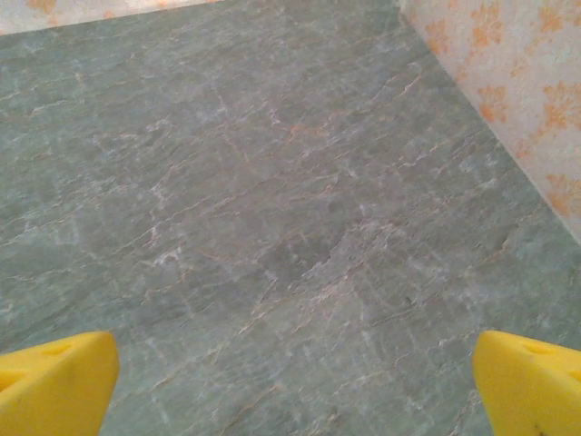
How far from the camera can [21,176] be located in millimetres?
343

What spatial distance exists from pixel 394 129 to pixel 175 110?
23.9 cm

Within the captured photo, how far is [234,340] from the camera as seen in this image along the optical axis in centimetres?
27.2

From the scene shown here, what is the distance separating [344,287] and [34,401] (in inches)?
9.68

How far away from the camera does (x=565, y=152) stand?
1.186ft

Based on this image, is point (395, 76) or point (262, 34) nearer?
point (395, 76)

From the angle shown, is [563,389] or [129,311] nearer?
[563,389]

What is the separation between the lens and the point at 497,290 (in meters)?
0.29

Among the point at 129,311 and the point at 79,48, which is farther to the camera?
the point at 79,48

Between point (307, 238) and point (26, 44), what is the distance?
1.436 ft

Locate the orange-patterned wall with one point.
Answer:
(508, 74)

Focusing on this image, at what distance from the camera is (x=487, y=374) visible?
0.09 metres

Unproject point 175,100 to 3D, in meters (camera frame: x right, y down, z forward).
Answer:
(-0.133, -0.129, 0.397)

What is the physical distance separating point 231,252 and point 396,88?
0.27 m

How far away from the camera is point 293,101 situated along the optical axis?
398 millimetres

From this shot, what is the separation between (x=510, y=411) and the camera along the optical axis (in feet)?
0.26

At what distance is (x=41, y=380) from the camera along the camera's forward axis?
2.66 inches

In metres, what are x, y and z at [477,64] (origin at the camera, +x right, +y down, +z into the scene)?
(0.231, -0.190, 0.442)
